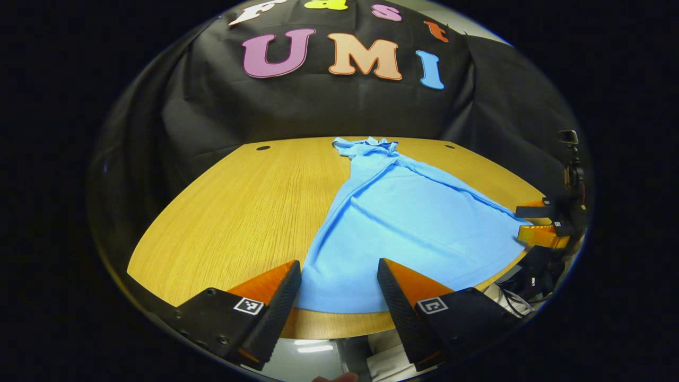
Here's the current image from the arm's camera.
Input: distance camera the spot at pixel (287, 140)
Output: 64 cm
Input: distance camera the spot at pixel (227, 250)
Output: 17 cm
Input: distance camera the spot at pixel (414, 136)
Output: 72 cm
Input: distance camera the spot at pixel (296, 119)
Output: 61 cm
